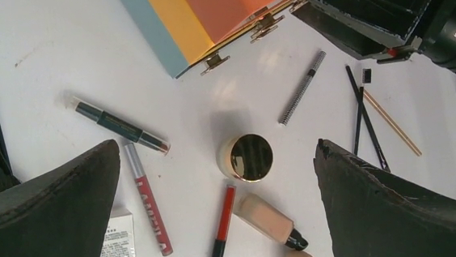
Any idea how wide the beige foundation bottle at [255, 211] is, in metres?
0.033 m.

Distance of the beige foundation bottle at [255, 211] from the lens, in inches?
16.3 in.

